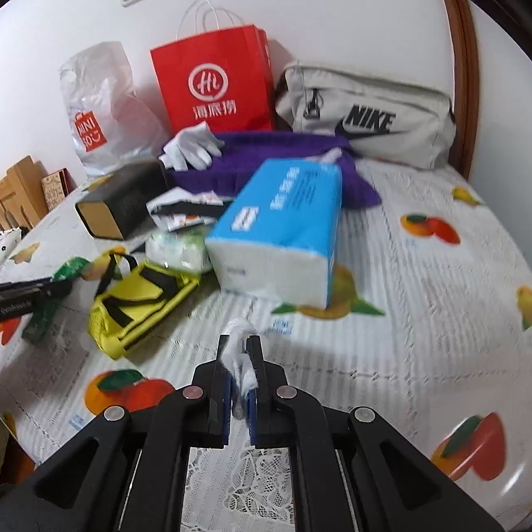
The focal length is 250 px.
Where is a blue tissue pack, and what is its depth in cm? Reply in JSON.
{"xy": [271, 246], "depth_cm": 16.0}
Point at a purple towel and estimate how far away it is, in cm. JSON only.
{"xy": [246, 150], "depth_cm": 45.2}
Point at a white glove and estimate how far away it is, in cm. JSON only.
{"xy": [192, 146], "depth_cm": 39.6}
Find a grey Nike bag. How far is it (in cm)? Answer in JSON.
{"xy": [392, 120], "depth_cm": 31.7}
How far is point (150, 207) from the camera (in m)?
0.284
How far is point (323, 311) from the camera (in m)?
0.183
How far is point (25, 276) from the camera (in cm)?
29.2
